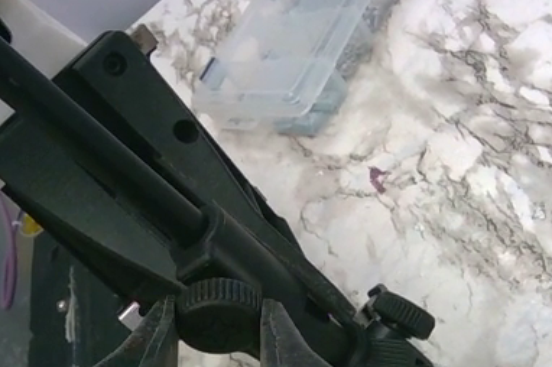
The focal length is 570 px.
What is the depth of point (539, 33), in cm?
37.4
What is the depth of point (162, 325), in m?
0.123
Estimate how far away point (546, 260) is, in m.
0.298
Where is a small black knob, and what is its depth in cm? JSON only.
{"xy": [218, 312], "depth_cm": 13.4}
